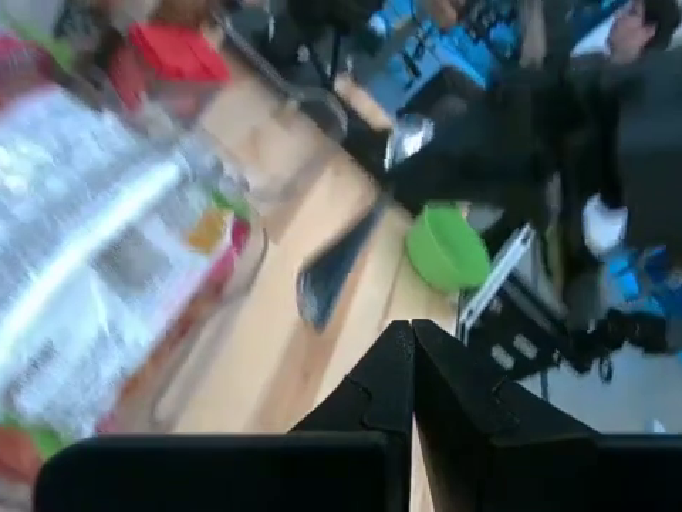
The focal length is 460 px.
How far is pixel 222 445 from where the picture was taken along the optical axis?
1.38 inches

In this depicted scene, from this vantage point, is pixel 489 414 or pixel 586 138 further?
pixel 586 138

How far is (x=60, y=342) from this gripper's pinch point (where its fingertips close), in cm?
11.4

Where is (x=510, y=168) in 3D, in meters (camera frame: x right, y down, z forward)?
(0.076, -0.039, 0.201)

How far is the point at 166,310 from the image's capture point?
17.1cm

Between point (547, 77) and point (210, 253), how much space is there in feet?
0.520

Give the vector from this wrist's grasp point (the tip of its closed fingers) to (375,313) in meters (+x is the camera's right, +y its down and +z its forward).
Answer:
(0.018, 0.038, 0.352)

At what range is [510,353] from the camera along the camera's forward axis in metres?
0.693

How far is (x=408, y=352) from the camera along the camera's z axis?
8.5 centimetres

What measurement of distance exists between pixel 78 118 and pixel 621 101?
216 millimetres

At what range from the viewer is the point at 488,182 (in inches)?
8.13

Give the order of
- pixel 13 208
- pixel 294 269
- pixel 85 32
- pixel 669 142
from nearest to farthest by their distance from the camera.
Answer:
pixel 669 142
pixel 13 208
pixel 85 32
pixel 294 269

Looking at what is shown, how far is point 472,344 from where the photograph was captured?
705 millimetres

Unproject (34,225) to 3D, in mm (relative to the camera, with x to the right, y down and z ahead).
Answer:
(-101, -10, 159)

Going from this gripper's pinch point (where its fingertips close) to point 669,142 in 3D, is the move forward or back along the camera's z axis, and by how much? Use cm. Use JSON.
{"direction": "forward", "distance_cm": 2.7}

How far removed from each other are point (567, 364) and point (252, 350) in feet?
1.813

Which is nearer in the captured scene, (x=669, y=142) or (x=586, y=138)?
(x=669, y=142)

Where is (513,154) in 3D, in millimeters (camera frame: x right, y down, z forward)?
(76, -45, 198)

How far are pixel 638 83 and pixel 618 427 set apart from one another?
10.358ft

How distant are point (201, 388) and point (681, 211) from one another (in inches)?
10.96

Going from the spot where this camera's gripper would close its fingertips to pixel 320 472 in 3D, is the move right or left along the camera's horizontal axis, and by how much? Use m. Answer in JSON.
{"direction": "left", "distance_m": 0.020}

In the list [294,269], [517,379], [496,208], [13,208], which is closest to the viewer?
[13,208]

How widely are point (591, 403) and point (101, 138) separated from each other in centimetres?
301.5

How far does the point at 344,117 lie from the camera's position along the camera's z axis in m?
0.593

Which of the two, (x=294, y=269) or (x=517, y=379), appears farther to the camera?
(x=517, y=379)

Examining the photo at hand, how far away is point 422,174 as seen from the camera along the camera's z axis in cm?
21.6

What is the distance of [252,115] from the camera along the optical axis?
1.633 ft
